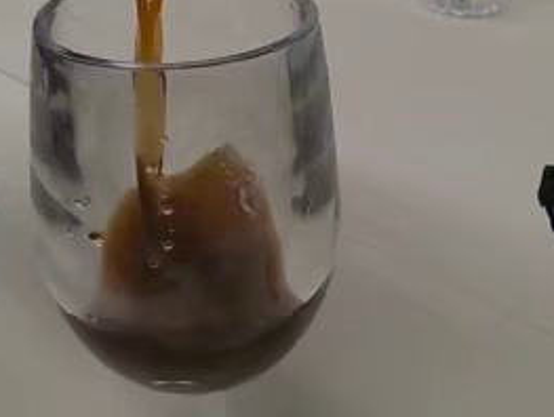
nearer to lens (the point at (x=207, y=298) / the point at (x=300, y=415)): The point at (x=207, y=298).
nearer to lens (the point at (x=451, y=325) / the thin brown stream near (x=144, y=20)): The thin brown stream near (x=144, y=20).
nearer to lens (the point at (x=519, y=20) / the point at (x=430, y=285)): The point at (x=430, y=285).
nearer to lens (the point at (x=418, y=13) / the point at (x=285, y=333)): The point at (x=285, y=333).
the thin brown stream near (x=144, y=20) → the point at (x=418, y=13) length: 0.474 m.
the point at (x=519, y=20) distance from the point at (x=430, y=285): 0.325 m.
